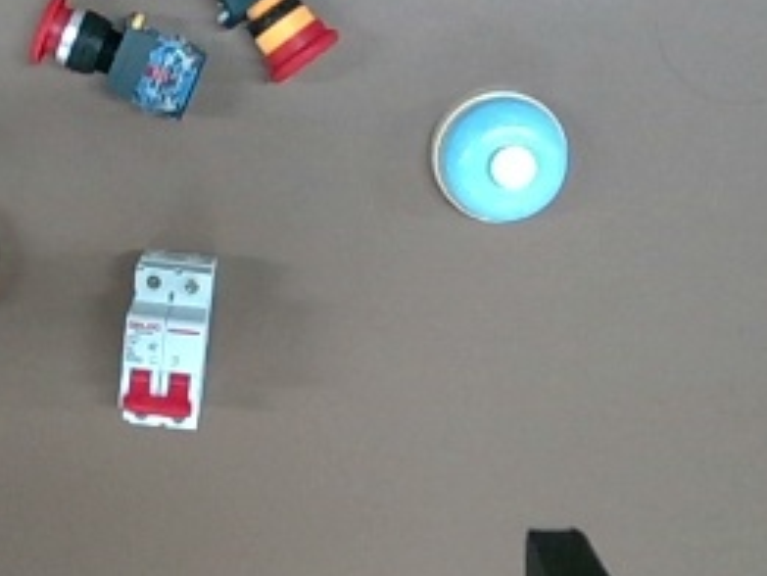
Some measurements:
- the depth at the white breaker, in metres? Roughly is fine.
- Approx. 0.51 m.
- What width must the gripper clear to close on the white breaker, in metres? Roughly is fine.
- Approx. 0.04 m.
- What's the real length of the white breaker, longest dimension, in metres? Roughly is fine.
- Approx. 0.08 m.
